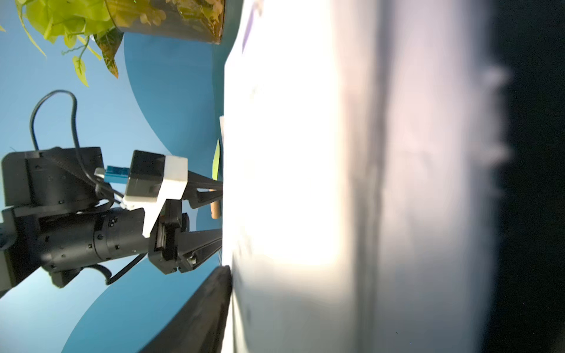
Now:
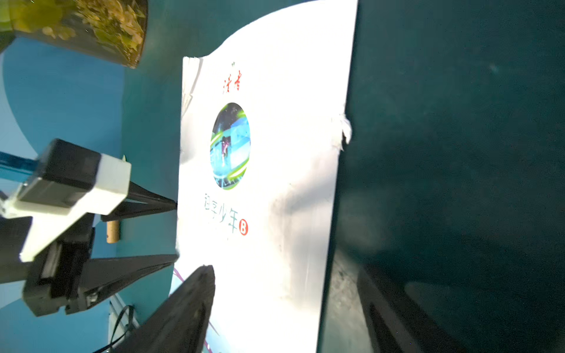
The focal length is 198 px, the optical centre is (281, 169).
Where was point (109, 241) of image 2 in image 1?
[213, 217]
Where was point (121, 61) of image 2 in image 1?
[207, 39]
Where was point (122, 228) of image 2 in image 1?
[221, 206]
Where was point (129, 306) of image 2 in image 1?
hidden
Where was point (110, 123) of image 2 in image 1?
[204, 104]
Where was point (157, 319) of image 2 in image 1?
on the gripper
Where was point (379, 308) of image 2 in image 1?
on the gripper
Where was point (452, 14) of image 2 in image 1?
out of view
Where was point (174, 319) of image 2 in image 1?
on the gripper
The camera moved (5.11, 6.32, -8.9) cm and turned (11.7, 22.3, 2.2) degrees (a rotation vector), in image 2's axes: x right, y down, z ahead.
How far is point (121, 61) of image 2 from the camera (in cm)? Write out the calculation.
Match in image 1: (207, 39)
Lens distortion: small, but non-square pixels can throw off triangulation
Depth by eye ≈ 42.6 cm
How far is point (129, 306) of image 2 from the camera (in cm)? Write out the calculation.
Match in image 1: hidden, so can't triangulate
Depth by eye ≈ 36.1 cm
